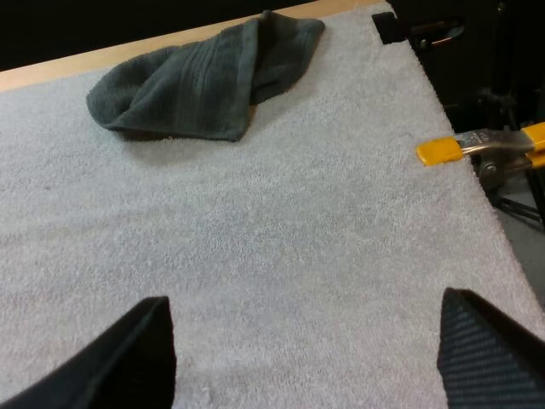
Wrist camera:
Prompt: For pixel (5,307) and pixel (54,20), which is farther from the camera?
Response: pixel (54,20)

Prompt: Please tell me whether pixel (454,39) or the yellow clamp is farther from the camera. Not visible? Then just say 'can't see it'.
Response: pixel (454,39)

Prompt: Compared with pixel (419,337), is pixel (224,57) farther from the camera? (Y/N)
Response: Y

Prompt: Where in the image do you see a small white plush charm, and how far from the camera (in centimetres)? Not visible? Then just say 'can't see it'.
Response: can't see it

